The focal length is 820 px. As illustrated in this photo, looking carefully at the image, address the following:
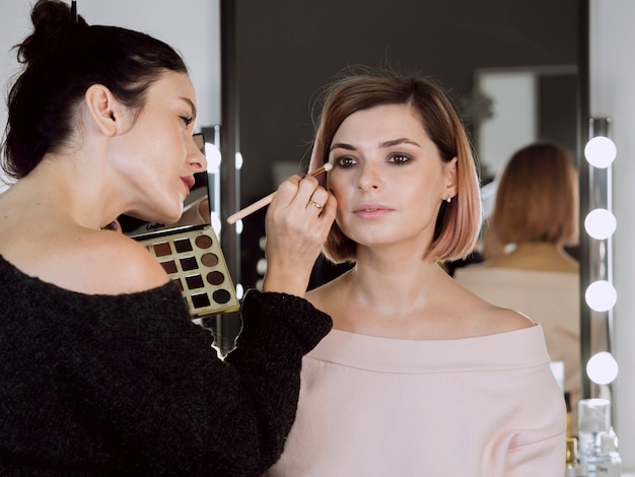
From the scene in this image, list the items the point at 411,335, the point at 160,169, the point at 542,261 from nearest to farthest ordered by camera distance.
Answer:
the point at 160,169 < the point at 411,335 < the point at 542,261

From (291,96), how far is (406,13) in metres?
0.33

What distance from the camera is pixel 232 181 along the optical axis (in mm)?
1909

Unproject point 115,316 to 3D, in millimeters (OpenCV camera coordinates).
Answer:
(-182, 70, 738)

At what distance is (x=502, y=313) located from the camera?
3.64 ft

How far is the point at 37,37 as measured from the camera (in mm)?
897

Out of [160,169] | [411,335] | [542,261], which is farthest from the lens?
[542,261]

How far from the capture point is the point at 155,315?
0.75 meters

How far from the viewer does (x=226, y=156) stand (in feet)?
6.29

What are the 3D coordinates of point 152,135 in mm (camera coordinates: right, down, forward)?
(-176, -110, 874)

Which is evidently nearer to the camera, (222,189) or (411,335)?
(411,335)

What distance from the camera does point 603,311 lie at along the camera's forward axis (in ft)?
6.14

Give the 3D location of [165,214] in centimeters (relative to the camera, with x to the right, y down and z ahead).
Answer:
(-17, -3, 92)

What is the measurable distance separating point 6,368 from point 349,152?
0.56 metres

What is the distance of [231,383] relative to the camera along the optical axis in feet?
2.56

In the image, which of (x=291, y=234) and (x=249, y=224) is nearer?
(x=291, y=234)

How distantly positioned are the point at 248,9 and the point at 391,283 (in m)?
1.01

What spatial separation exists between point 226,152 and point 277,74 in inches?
8.5

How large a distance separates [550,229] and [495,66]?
40 cm

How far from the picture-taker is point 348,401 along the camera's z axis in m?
1.07

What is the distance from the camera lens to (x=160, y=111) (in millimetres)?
884

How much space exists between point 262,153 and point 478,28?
58 cm
